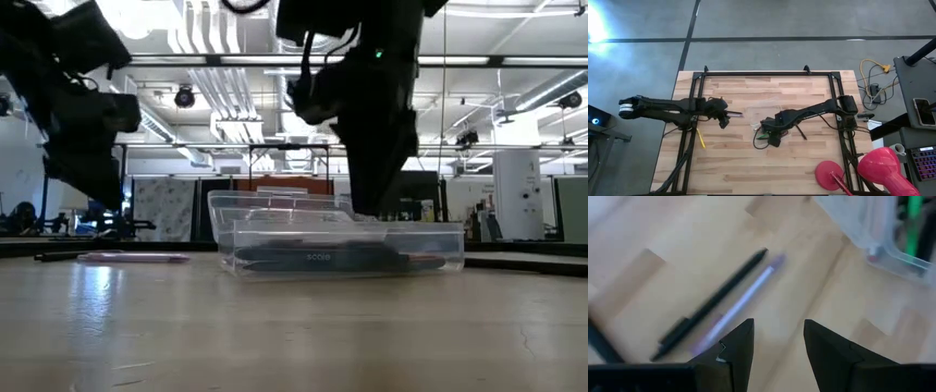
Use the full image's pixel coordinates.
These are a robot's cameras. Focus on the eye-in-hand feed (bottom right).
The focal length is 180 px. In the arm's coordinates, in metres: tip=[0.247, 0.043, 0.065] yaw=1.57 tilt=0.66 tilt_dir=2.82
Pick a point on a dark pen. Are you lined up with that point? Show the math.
Dark pen: at (715, 302)
Going straight down, the gripper lands at: (756, 333)
Offset right in the picture ≈ -0.041 m
Offset up in the picture ≈ 0.030 m
Picture right, in the arm's axes = (cos(yaw), sin(yaw)) = (cos(1.57), sin(1.57)) = (0.001, 1.000)
Picture up, in the arm's axes = (-sin(yaw), cos(yaw)) = (-1.000, 0.001)
Move = offset right · picture right + offset up · picture up = -0.041 · (0.001, 1.000) + 0.030 · (-1.000, 0.001) = (-0.030, -0.041) m
New position = tip + move = (0.247, 0.043) + (-0.030, -0.041) = (0.217, 0.002) m
Distance to move = √((-0.030)² + (-0.041)²) = 0.051 m
Lined up (within 0.02 m)? 0.051 ≥ 0.02, so no
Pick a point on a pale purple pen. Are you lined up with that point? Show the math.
Pale purple pen: at (743, 299)
Going straight down, the gripper lands at: (756, 333)
Offset right in the picture ≈ -0.014 m
Offset up in the picture ≈ 0.035 m
Picture right, in the arm's axes = (cos(yaw), sin(yaw)) = (cos(1.57), sin(1.57)) = (0.001, 1.000)
Picture up, in the arm's axes = (-sin(yaw), cos(yaw)) = (-1.000, 0.001)
Move = offset right · picture right + offset up · picture up = -0.014 · (0.001, 1.000) + 0.035 · (-1.000, 0.001) = (-0.035, -0.014) m
New position = tip + move = (0.247, 0.043) + (-0.035, -0.014) = (0.212, 0.029) m
Distance to move = √((-0.035)² + (-0.014)²) = 0.038 m
Lined up (within 0.02 m)? 0.038 ≥ 0.02, so no
